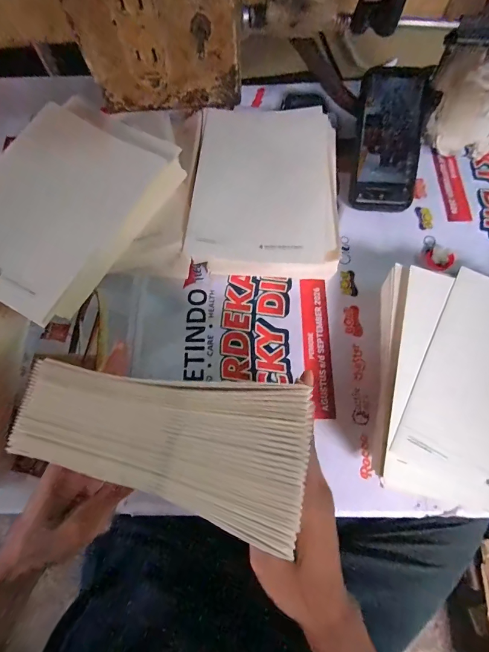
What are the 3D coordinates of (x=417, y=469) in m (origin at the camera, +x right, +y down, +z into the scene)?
(0.182, 0.151, 0.367)

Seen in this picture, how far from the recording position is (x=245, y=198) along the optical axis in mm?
420

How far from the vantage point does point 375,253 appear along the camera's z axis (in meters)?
0.460

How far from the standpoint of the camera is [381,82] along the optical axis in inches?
17.30

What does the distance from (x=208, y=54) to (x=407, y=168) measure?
0.307 m

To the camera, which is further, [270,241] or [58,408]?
[270,241]

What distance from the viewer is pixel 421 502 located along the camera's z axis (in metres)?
0.360

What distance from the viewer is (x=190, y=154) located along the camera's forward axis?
0.443 metres

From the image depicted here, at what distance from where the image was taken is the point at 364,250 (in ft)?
1.516

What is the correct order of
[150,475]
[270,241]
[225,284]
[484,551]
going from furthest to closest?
[484,551] > [225,284] > [270,241] > [150,475]

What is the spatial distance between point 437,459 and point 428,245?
10.54 inches

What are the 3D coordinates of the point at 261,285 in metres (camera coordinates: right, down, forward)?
(0.021, -0.052, 0.448)

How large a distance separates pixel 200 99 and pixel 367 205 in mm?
267

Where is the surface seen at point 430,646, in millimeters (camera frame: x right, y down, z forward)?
(514, 889, 965)

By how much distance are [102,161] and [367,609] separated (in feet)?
2.053

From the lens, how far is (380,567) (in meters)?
0.442

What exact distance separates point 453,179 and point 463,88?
11.9cm

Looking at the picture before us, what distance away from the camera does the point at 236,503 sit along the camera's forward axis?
0.571ft

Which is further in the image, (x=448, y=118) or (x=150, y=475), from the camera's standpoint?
(x=448, y=118)

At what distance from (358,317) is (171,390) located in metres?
0.302

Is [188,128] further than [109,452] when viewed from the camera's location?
Yes

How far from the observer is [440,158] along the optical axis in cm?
49.7

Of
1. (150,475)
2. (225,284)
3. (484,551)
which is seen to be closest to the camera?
(150,475)
